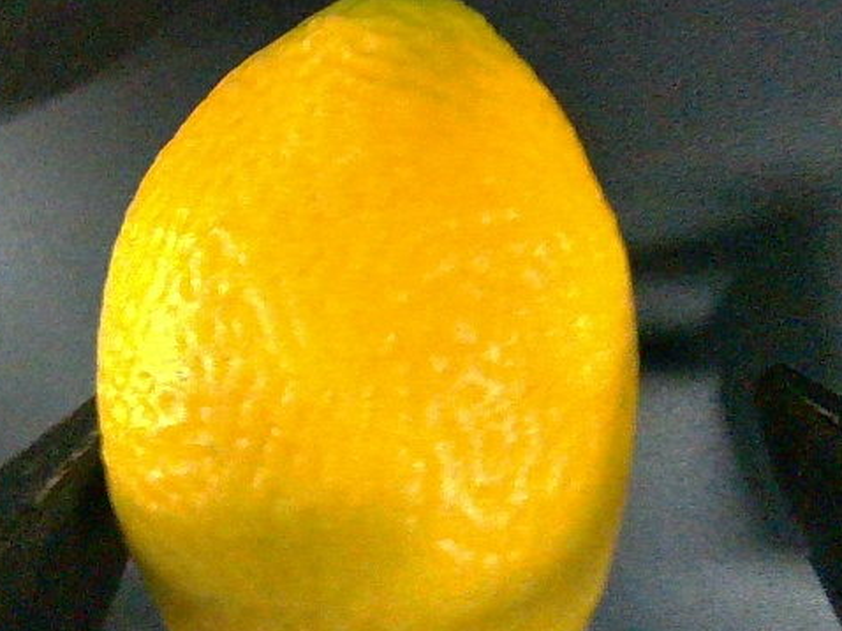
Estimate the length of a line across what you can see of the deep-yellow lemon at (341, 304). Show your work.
Actual size: about 5.6 cm
Opposite edges: (103, 304), (633, 304)
Apparent size = 633 - 103 = 530 px
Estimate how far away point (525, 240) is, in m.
0.065
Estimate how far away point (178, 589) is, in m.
0.069
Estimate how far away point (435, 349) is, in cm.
6.3
